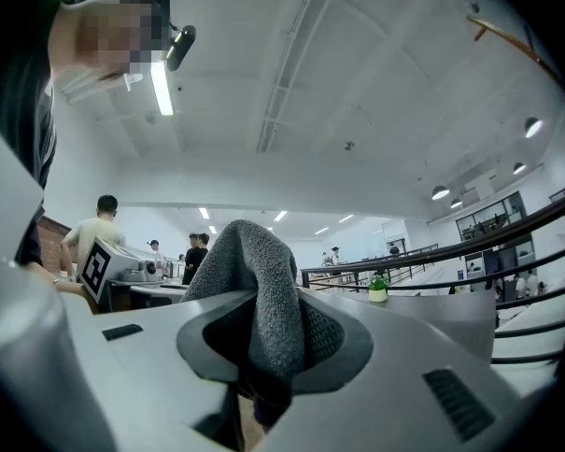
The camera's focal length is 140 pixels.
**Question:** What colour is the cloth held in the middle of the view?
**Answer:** The cloth is dark grey.

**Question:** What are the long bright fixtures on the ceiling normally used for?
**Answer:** Lighting up the room.

**Question:** Distance of point <163, 132> from the lens? Reply in plain English.
**Answer:** 6.0 ft from the camera.

**Question:** How far is the spot @ <379, 289> from where the picture was taken? Reply in plain English.
**Answer:** Its depth is about 2.7 ft.

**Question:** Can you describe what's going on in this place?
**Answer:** This is a wide, fisheye view of a large indoor space with a high white ceiling, where a fabric item is held up close to the camera. A person leans in at the left, and several other people stand around tables further back. A dark curved railing runs along the right side.

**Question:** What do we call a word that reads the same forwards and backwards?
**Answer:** A word that reads the same in both directions is called a palindrome.

